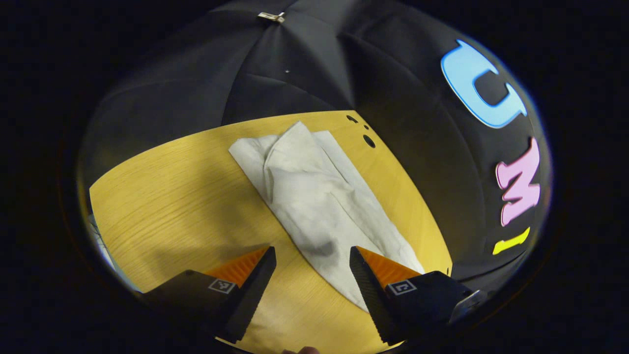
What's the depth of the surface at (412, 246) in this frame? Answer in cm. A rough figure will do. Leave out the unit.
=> 31
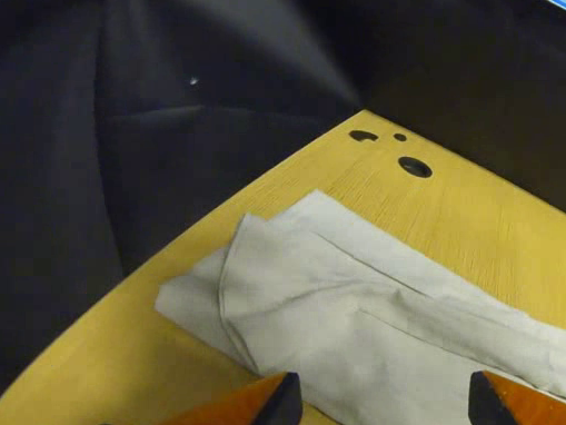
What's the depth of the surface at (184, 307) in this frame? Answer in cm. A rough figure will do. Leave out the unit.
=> 24
